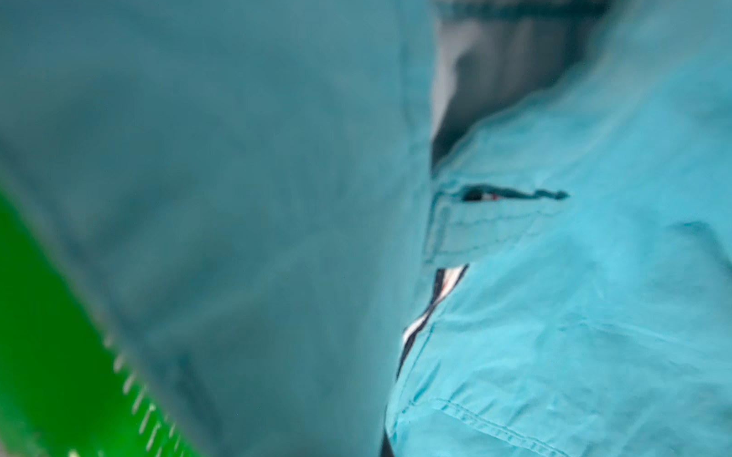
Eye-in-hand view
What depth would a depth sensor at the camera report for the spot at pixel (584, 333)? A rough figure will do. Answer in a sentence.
It's roughly 6in from the lens.
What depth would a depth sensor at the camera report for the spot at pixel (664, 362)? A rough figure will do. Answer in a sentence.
It's roughly 6in from the lens.
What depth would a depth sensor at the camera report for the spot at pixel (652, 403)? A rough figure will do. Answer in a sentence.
It's roughly 6in from the lens.
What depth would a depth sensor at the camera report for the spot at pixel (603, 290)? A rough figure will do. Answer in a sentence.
It's roughly 5in from the lens.
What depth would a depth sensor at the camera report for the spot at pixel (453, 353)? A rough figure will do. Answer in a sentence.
It's roughly 5in from the lens.
